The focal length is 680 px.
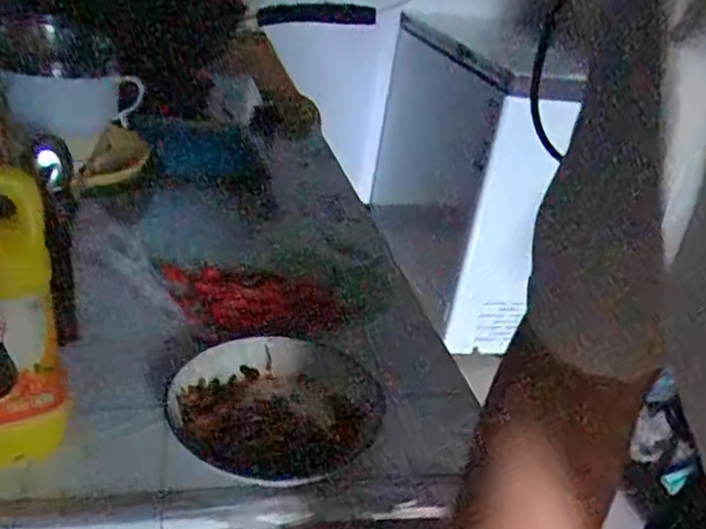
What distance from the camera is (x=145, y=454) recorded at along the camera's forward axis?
0.522 m

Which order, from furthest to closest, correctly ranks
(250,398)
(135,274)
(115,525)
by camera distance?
(135,274) > (250,398) > (115,525)

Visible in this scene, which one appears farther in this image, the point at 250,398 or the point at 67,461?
the point at 250,398

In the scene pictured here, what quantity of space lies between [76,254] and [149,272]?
82mm

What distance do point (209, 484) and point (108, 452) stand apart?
8.6 cm

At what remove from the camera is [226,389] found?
1.930 feet

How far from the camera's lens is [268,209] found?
68.5 cm

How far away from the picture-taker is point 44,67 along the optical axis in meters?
0.609

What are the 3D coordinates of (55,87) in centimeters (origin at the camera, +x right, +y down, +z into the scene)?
(-29.5, -17.5, 66.5)

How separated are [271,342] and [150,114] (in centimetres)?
36.0

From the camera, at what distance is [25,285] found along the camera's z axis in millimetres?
502

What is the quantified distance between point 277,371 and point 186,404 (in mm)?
96

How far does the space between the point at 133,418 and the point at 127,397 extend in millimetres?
24

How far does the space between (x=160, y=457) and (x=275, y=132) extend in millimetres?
294

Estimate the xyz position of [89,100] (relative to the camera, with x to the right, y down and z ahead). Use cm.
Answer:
(-28.4, -17.7, 72.4)

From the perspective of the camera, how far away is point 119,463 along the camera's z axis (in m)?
0.508

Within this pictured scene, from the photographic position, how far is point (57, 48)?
58.5 cm

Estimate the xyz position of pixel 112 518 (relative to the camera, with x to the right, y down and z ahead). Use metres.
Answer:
(-0.168, 0.178, 0.463)

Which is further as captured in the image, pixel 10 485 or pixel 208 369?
pixel 208 369

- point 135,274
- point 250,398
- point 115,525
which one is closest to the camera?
point 115,525

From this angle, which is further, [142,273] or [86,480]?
[142,273]

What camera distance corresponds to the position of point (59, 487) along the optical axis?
0.483 m

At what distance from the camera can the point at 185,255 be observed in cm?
71.1
